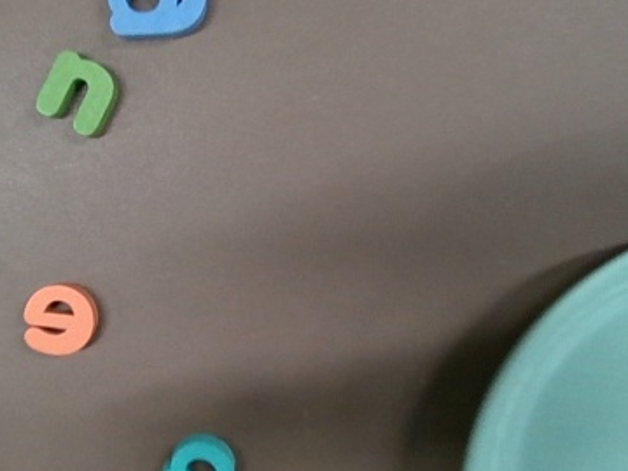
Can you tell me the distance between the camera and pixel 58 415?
241 mm

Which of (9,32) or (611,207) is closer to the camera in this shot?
(9,32)

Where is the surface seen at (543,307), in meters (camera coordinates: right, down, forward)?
(0.081, 0.026, 0.255)

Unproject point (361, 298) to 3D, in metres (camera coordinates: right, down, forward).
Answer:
(0.016, 0.023, 0.249)

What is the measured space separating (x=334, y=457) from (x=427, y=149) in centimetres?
11.7

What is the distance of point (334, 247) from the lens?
0.810 ft

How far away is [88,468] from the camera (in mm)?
244

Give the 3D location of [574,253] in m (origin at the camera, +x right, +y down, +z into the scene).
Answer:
(0.092, 0.006, 0.255)

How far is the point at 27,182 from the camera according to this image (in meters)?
0.234

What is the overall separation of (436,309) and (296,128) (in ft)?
0.269

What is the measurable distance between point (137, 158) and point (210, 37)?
0.163 ft

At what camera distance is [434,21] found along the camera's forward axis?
24.5 cm

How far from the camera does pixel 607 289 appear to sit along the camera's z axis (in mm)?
239

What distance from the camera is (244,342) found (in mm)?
246

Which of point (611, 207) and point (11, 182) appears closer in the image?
point (11, 182)

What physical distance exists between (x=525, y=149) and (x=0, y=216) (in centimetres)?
18.9

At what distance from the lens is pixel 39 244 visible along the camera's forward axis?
0.775 feet

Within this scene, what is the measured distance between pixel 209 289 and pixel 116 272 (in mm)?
34

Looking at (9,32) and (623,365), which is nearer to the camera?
(9,32)

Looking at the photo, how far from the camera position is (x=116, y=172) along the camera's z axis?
0.778ft
